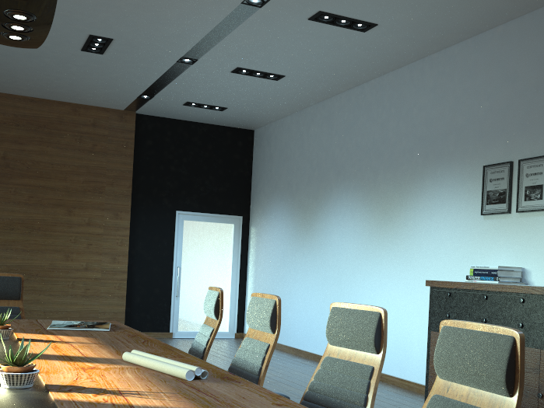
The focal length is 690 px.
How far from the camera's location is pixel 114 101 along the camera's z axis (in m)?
10.8

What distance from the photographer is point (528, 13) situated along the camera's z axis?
6.40m

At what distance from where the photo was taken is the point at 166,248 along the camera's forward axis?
1164 cm

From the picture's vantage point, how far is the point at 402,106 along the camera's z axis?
815cm

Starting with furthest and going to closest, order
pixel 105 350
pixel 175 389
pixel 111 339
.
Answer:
pixel 111 339 → pixel 105 350 → pixel 175 389

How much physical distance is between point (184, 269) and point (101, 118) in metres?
2.81

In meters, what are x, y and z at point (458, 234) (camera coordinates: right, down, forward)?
(1.90, 0.31, 6.97)

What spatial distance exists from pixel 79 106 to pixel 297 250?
13.6 feet

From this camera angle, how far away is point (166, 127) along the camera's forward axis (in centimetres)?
1178

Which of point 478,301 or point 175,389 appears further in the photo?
point 478,301

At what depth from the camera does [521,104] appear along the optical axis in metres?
6.36

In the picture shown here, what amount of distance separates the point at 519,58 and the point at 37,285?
7717mm

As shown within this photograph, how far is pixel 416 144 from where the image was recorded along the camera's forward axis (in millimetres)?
7804

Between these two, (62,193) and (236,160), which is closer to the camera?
(62,193)

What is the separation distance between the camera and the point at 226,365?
8.66 metres

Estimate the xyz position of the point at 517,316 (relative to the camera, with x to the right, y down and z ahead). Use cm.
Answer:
(185, 85, 510)

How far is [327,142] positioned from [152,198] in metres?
3.39

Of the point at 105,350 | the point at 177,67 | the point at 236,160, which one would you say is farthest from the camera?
the point at 236,160

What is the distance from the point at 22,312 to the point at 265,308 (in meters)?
2.59

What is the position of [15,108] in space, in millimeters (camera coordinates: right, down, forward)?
(-3901, -1442, 10746)

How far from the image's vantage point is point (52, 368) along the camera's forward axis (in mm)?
2867

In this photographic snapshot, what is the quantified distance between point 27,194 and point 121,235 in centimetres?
154

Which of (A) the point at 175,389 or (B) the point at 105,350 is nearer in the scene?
(A) the point at 175,389
